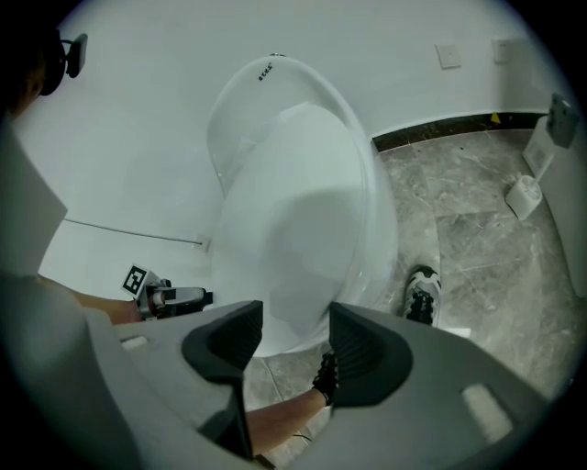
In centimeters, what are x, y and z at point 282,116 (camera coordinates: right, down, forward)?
(-3.1, -29.4, 28.4)

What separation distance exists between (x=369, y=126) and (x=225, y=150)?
0.611m

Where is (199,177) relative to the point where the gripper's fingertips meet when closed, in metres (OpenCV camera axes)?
(-0.608, -0.419, 0.656)

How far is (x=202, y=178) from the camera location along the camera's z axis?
776mm

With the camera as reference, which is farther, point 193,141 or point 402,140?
point 193,141

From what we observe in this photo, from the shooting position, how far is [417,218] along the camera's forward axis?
1.328ft

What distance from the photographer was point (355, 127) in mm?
156

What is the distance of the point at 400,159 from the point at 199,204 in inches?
44.43

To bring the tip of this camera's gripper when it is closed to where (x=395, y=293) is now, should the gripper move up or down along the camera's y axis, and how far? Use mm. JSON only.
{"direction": "down", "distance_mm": 146}

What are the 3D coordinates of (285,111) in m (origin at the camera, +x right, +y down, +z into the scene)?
(-0.021, -0.299, 0.274)

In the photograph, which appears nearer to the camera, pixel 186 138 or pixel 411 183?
pixel 411 183

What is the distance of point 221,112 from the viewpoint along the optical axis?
0.288 m

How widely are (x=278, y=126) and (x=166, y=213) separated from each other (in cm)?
76.4

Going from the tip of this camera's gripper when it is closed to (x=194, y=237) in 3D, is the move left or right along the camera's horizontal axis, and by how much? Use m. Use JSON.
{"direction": "left", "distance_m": 0.588}

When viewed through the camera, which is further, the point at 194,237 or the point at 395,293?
the point at 194,237

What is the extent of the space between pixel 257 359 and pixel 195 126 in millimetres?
1409

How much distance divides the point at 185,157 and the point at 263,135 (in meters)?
0.711

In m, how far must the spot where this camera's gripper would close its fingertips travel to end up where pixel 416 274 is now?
0.469

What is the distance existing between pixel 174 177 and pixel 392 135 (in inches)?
46.73

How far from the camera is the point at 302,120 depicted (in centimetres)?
22.8

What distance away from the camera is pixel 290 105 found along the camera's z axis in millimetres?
260

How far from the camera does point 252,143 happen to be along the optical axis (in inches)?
14.21

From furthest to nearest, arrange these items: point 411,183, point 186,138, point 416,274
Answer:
1. point 186,138
2. point 411,183
3. point 416,274

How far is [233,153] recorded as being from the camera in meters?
0.380

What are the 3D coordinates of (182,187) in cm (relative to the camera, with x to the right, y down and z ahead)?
(-67.3, -28.0, 68.4)

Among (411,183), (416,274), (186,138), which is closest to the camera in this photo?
(416,274)

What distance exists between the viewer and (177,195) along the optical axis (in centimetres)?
66.1
